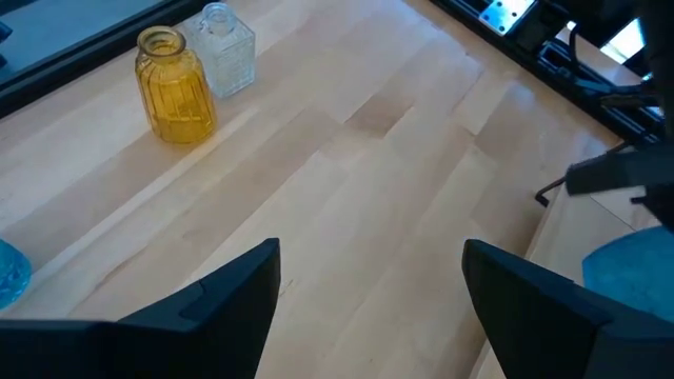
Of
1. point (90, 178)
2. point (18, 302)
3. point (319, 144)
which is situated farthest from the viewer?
point (319, 144)

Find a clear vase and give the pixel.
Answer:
(226, 47)

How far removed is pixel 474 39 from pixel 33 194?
2.004 ft

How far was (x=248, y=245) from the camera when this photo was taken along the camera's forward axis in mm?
332

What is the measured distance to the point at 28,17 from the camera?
1.206ft

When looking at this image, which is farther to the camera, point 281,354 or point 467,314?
point 467,314

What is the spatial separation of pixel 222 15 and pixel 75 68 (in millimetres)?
173

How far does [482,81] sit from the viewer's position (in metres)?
0.515

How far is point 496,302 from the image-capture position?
8.7 centimetres

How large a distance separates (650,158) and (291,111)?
1.085 feet

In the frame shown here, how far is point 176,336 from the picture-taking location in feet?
0.167

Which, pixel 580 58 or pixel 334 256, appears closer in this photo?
pixel 334 256

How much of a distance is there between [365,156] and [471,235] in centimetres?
15.4

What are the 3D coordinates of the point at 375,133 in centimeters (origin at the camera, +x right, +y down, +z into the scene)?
(4.4, -7.5, 42.6)

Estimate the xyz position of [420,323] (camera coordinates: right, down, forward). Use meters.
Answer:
(0.081, 0.131, 0.340)

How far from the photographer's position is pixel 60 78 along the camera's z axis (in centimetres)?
35.2

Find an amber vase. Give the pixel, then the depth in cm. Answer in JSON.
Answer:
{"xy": [174, 84], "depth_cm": 29.4}

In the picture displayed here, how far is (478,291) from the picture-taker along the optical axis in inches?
3.79

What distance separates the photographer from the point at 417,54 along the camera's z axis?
50.5cm
